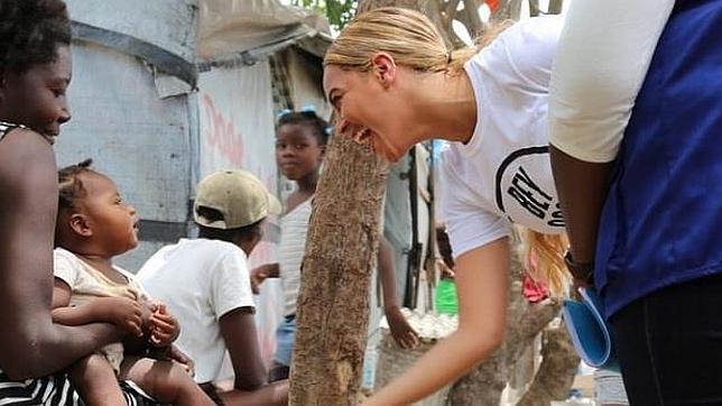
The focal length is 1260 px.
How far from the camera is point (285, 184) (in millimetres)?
7598

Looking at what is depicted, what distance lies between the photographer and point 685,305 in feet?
5.09

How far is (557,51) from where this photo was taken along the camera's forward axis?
169cm

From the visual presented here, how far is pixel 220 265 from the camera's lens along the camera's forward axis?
421cm

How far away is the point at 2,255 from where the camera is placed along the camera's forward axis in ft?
7.73

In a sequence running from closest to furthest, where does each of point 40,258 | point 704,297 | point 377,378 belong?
1. point 704,297
2. point 40,258
3. point 377,378

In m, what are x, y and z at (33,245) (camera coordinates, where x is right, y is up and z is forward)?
(-0.62, -0.08, 2.38)

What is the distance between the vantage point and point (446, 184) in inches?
104

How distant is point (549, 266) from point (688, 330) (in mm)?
1216

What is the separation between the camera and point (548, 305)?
5797 mm

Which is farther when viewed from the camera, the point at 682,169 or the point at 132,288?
the point at 132,288

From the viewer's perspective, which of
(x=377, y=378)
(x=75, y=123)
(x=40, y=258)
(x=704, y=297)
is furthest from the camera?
(x=377, y=378)

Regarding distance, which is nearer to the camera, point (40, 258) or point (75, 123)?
point (40, 258)

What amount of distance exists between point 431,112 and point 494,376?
11.1 ft

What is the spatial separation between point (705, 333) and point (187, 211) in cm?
421

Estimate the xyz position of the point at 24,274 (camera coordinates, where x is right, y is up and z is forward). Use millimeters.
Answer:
(-629, -133, 2359)

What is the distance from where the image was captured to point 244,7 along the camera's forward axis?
6.13m

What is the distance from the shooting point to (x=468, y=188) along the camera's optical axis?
2.59 metres

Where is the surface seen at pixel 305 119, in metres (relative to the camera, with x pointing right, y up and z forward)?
(-0.24, 0.37, 5.53)

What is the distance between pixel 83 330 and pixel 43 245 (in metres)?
0.33

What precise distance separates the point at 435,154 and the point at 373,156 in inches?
182

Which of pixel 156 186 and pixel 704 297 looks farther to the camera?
pixel 156 186

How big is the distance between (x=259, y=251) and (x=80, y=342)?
4330 mm
